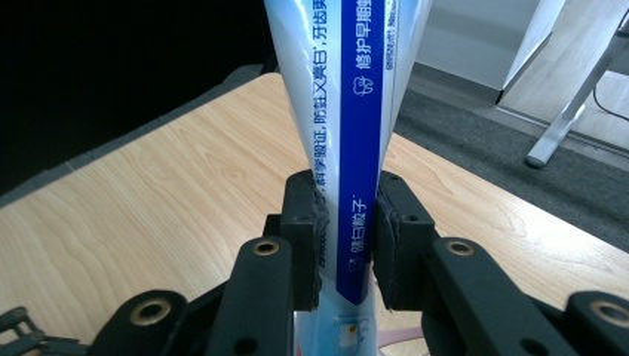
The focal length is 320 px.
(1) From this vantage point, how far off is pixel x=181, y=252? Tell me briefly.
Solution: Maybe 336 millimeters.
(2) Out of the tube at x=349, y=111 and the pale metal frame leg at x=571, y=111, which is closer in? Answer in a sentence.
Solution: The tube is nearer the lens.
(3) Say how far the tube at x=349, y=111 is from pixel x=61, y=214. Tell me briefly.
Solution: ~434 millimeters
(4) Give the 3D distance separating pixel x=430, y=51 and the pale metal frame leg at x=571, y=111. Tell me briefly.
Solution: Estimated: 638 millimeters.
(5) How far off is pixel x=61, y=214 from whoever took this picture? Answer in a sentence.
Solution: It's roughly 378 millimeters from the lens.
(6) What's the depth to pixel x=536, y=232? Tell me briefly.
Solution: Around 336 millimeters.
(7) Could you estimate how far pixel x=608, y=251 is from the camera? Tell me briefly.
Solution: Somewhere near 318 millimeters.
